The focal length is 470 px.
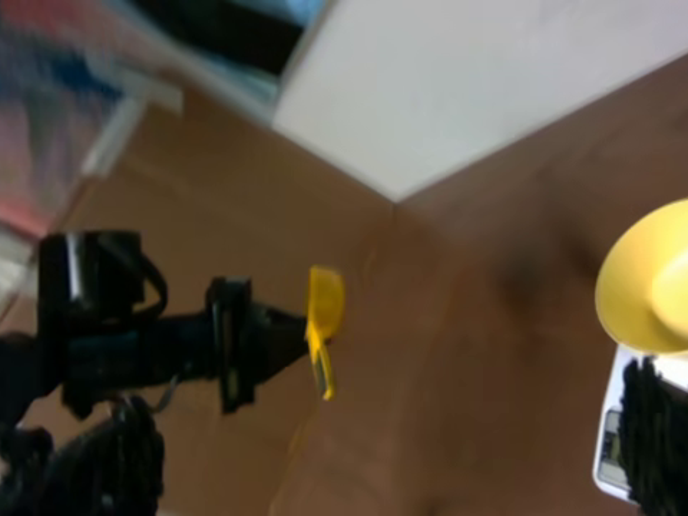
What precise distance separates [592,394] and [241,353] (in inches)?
12.41

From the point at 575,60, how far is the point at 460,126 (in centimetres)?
23.2

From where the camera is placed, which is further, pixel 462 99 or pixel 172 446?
pixel 172 446

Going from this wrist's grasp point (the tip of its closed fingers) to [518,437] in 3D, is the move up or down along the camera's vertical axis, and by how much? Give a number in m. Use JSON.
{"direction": "down", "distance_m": 0.151}

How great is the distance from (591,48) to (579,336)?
0.35 meters

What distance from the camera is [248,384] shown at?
392mm

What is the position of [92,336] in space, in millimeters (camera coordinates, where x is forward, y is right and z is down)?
(369, -193, 60)

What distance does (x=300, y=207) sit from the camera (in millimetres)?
1063

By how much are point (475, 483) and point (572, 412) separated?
0.14 meters

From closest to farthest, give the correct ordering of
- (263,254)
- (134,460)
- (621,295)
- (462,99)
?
1. (134,460)
2. (621,295)
3. (462,99)
4. (263,254)

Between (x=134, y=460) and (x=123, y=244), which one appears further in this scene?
(x=123, y=244)

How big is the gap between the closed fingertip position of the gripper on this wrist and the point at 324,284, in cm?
33.3

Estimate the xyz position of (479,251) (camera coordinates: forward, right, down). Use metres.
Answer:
(0.700, 0.208, -0.010)

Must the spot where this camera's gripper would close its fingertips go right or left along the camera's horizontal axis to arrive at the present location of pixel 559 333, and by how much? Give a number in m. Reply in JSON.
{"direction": "right", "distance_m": 0.225}

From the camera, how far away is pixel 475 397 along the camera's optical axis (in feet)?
1.82

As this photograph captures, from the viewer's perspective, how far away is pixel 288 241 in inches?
41.04

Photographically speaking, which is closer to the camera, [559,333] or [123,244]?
[123,244]

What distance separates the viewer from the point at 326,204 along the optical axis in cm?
108.5

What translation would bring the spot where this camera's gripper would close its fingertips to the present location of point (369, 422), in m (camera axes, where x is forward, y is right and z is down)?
(0.668, 0.037, 0.235)

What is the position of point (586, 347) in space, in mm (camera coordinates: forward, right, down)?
(441, 239, 88)

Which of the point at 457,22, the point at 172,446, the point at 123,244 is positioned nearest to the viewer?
the point at 123,244

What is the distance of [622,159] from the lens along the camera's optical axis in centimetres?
51.3

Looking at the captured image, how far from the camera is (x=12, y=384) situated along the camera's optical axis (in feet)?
1.10

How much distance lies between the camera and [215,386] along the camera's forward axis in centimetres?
94.5

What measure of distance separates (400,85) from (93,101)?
2.050ft

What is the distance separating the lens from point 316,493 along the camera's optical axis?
2.669ft

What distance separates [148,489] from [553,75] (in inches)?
26.42
